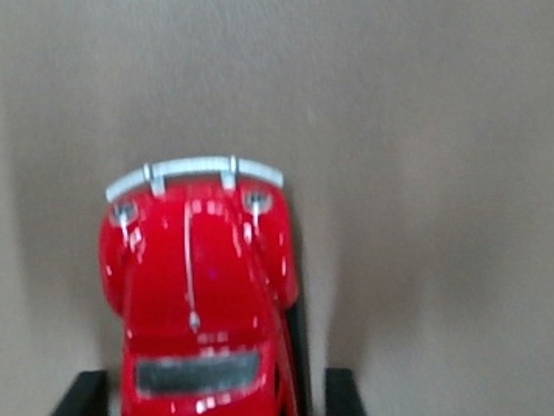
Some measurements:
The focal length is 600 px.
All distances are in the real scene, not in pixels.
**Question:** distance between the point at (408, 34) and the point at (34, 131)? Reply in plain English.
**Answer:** approx 3.8 inches

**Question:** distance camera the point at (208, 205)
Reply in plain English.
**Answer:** That's 5.2 inches.

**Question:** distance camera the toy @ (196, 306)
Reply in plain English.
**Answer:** 5.1 inches.

